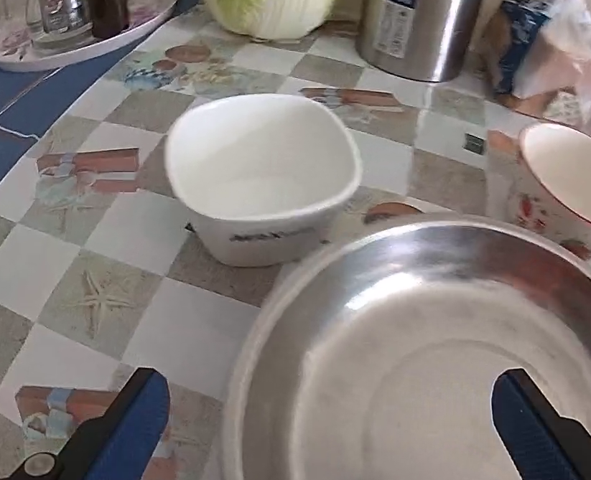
[request] In this image, which is closer: the point at (498, 285) or the point at (270, 82)?
[reply] the point at (498, 285)
[request] closer to camera: the point at (579, 31) or the point at (329, 275)?
[reply] the point at (329, 275)
[request] Estimate the real-world distance between the point at (579, 31) and the point at (329, 275).
[reply] 377 mm
[request] quick check: the point at (216, 201) or the point at (27, 89) closer to cam?
[reply] the point at (216, 201)
[request] If you stretched a string from the point at (239, 85) straight to the point at (270, 82), how long would it be?
[reply] 30 mm
[request] What distance is there between the point at (216, 201) and the point at (27, 89)?
[reply] 291 mm
[request] Depth of the point at (239, 85) from the viewer?
[reply] 404 mm
